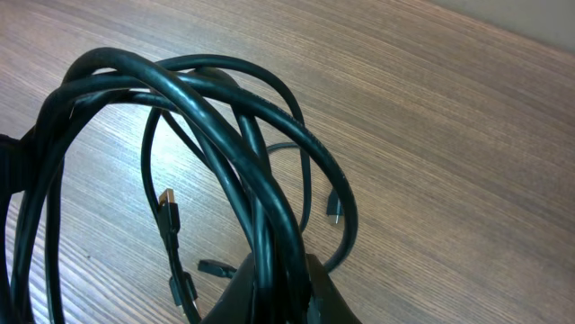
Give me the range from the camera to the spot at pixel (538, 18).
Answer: Around 37.1 centimetres
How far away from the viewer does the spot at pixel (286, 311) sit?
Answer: Around 7.6 centimetres
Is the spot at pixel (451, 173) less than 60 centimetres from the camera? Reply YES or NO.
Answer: YES
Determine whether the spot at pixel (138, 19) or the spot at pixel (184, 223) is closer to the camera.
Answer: The spot at pixel (184, 223)
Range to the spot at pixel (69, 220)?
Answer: Around 32.7 centimetres
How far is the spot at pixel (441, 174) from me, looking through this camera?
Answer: Around 33.5 centimetres
